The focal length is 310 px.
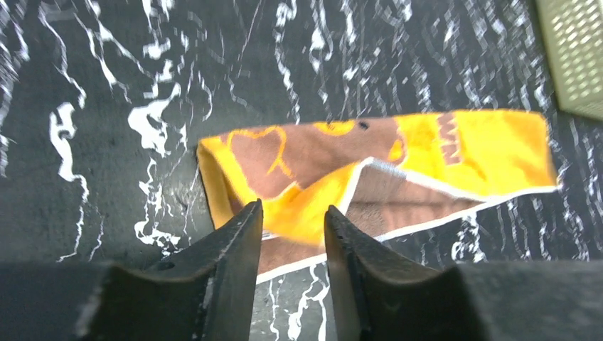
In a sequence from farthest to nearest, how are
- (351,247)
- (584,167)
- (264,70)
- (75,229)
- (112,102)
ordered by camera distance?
1. (584,167)
2. (264,70)
3. (112,102)
4. (75,229)
5. (351,247)

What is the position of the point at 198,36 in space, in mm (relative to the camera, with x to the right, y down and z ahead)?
(-82, -115, 257)

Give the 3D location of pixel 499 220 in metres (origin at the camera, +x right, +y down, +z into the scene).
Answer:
(0.269, 0.062, 0.402)

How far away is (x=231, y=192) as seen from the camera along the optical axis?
0.23 m

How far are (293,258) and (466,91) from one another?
34.3 cm

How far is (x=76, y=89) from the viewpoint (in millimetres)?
209

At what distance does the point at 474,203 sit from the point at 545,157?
0.624ft

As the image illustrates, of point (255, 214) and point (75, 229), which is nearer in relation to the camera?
point (255, 214)

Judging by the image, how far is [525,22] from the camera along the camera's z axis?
54.6cm

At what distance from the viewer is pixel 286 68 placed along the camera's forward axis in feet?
0.96

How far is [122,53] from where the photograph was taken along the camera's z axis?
22.7cm

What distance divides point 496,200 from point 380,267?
408 mm

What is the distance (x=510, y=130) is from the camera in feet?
1.43

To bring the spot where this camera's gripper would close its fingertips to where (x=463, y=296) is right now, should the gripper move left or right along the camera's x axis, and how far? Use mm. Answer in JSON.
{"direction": "right", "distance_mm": 20}

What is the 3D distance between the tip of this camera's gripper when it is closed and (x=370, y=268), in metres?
0.08

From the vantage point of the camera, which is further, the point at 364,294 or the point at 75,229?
the point at 75,229

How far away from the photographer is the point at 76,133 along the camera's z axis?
20.5cm

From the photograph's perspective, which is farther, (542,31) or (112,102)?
(542,31)

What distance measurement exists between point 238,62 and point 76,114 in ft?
0.43

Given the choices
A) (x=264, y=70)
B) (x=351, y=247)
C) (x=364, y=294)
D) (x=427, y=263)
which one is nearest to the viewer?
(x=364, y=294)

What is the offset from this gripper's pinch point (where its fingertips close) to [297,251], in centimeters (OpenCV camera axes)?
(0.3, 4.7, 11.1)

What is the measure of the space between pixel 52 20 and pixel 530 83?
2.095 ft

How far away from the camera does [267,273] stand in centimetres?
24.5

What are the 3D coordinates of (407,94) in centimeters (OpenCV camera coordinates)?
(13.3, -9.4, 36.4)

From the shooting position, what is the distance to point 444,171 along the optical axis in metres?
0.35

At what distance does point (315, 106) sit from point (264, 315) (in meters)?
0.19

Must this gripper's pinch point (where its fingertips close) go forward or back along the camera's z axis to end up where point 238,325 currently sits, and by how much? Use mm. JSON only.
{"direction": "back", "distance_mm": 53}
